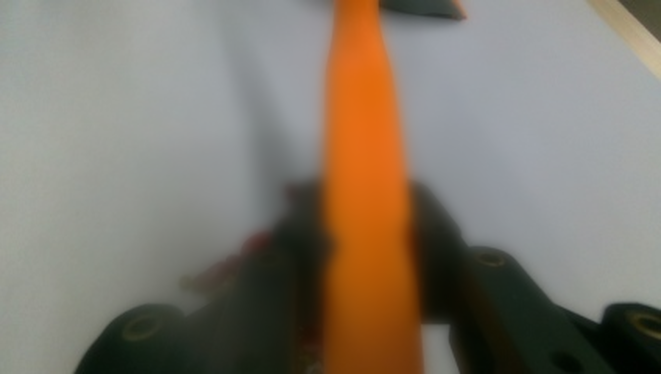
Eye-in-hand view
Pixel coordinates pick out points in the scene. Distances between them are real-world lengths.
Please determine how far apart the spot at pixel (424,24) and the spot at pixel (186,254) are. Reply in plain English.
23.4 cm or so.
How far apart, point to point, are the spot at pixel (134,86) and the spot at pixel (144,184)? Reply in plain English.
roughly 6.3 cm
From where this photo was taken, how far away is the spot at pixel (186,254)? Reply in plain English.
The camera is 14.0 cm from the spot at pixel (186,254).
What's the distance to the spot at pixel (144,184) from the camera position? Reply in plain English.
Roughly 15.3 cm.
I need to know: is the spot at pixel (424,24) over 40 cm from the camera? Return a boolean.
False
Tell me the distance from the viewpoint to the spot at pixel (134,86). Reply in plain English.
18.0 cm or so.
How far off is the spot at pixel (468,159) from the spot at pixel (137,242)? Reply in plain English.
Looks like 17.3 cm.
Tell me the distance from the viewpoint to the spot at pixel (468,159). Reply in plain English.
That's 19.5 cm.
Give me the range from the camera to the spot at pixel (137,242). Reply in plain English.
About 13.9 cm from the camera.
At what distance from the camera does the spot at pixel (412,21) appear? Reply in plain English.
I'd estimate 25.7 cm.
